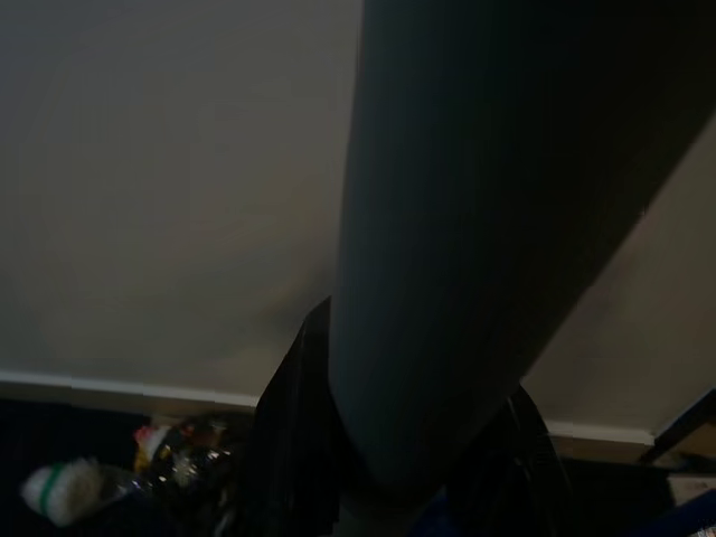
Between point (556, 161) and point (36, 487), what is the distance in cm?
53.2

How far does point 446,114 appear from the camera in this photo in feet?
0.13

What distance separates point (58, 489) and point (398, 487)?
0.47m

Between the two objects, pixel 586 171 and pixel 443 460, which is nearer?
pixel 586 171

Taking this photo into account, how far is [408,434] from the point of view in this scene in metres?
0.06

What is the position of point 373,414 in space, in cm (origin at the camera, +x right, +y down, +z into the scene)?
(0.1, 2.0, 6.1)

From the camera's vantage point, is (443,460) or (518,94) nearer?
(518,94)

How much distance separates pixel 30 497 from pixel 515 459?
0.52 metres

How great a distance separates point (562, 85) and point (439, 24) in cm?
1.1

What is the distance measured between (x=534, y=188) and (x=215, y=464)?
17.71 inches

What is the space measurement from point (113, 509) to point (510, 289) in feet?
1.63

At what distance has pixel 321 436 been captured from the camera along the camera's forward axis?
61mm

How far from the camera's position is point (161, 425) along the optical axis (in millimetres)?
453

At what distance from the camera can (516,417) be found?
6.9cm

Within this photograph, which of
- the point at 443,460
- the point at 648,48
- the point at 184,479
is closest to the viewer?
the point at 648,48

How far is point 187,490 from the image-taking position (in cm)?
40.5

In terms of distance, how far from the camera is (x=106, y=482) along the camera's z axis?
42.2 centimetres

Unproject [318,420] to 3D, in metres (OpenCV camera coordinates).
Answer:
(-0.007, 0.021, 0.063)

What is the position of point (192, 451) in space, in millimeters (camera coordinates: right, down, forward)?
(-165, 174, 422)

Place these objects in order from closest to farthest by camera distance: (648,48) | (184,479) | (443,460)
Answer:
(648,48), (443,460), (184,479)

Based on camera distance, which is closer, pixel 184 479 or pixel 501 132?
pixel 501 132

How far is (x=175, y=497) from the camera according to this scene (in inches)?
15.91

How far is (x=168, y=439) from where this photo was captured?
434 millimetres
